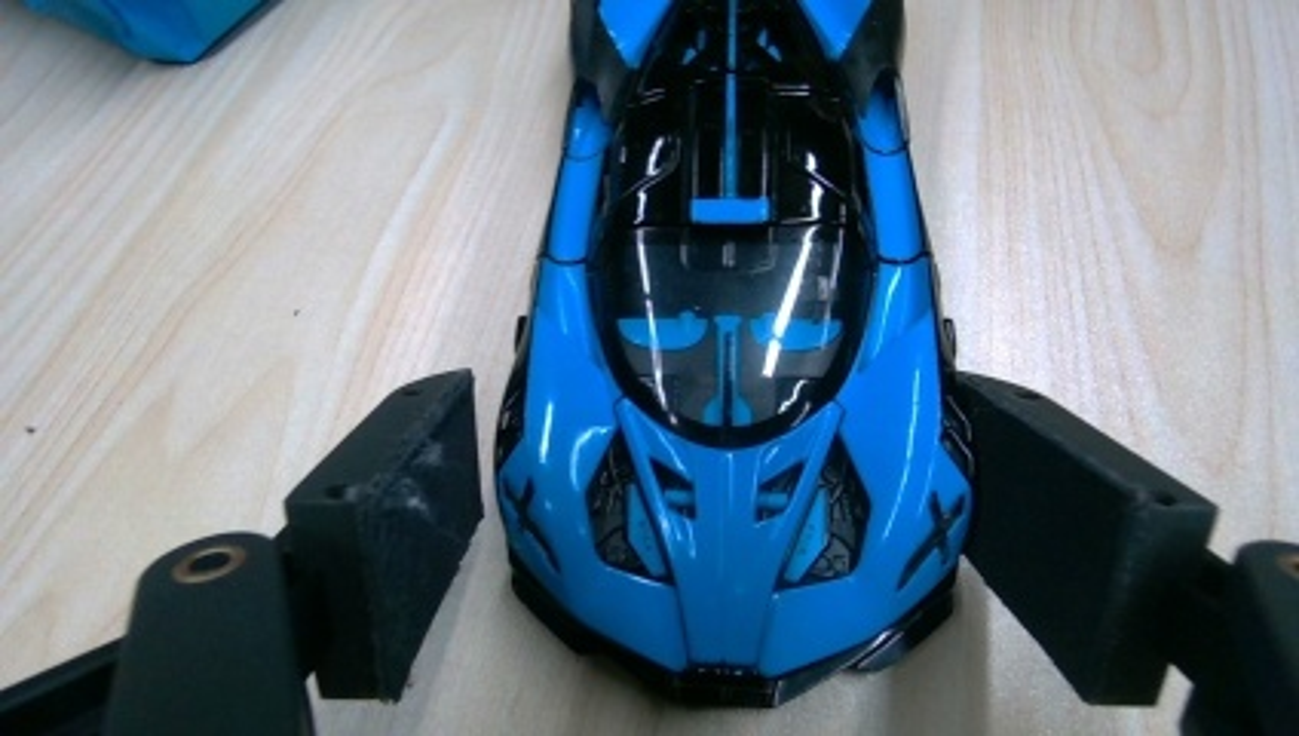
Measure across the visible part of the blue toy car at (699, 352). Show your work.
Real size ≈ 5.7 cm
Edges: (519, 352), (951, 352)
Size in pixels = 951 - 519 = 432 px
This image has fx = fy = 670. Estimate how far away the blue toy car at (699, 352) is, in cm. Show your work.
Depth = focal length × real size / size in pixels = 670 × 5.7 / 432 = 8.8 cm
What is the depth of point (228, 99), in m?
0.172
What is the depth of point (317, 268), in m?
0.144
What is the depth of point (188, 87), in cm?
17.6
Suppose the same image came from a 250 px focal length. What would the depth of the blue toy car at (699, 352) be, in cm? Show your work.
Depth = focal length × real size / size in pixels = 250 × 5.7 / 432 = 3.3 cm
